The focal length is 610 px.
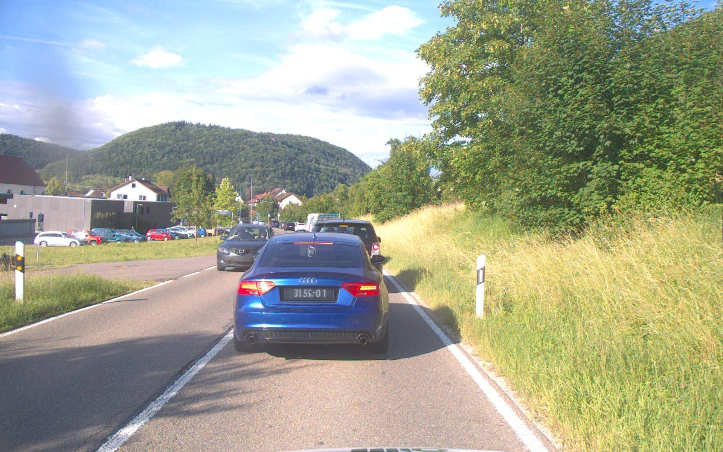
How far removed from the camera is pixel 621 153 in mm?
16036

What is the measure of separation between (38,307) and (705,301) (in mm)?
9280

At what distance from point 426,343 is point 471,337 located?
31.3 inches

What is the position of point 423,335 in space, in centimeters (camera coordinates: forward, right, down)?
(850, 78, 151)

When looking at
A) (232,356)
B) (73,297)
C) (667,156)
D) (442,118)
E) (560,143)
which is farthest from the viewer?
(442,118)

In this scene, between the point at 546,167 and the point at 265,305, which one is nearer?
the point at 265,305

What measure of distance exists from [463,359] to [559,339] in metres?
1.11

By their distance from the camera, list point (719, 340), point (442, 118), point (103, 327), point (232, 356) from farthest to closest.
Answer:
point (442, 118) > point (103, 327) > point (232, 356) > point (719, 340)

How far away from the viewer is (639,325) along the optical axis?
280 inches

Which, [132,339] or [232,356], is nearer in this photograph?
[232,356]

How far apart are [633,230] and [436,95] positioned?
1347 cm

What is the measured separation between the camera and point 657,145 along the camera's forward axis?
16.0 metres

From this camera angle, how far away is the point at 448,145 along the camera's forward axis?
27535 millimetres

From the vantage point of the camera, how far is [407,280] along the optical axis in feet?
54.2

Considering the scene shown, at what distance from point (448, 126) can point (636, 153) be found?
10752 mm

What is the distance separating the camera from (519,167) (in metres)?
21.0

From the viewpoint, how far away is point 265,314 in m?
6.43

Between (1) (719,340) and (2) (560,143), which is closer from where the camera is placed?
(1) (719,340)

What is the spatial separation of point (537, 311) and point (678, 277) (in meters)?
2.01

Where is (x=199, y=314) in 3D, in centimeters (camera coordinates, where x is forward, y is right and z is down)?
(1004, -277, 145)

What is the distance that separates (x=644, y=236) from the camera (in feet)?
38.6

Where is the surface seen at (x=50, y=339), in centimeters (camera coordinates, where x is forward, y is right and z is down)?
(788, -411, 144)

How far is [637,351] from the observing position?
20.4ft
